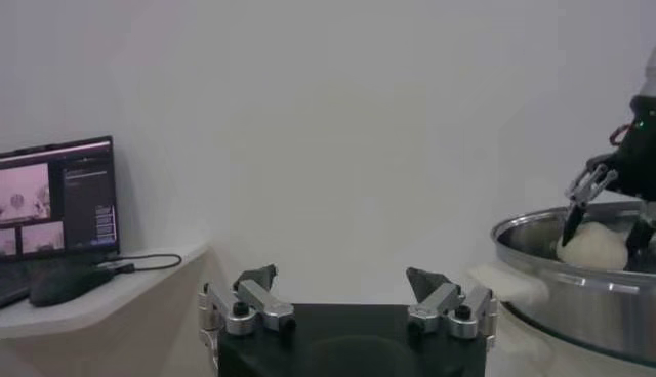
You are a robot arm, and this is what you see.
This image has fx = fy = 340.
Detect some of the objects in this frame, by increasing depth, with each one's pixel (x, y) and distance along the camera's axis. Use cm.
1. stainless steel pot: [613, 313], 27.9 cm
2. black computer mouse: [63, 285], 45.2 cm
3. black laptop: [58, 203], 69.7 cm

